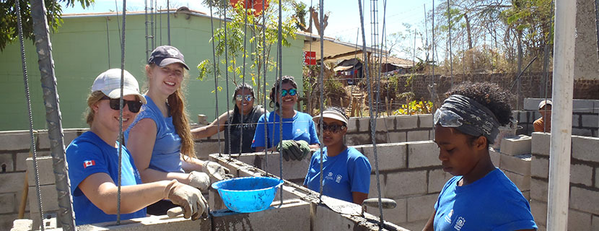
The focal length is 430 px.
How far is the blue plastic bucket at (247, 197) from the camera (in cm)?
196.2
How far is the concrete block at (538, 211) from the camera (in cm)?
507.4
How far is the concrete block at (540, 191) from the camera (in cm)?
508.2
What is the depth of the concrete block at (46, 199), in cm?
405.5
